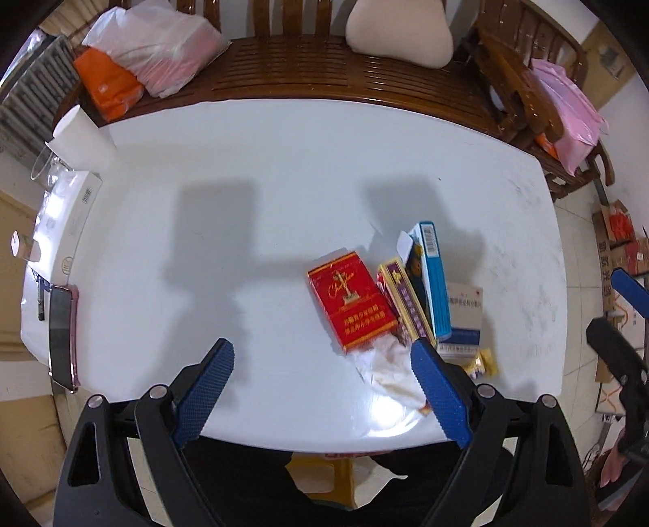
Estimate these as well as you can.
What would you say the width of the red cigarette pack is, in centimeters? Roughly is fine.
5

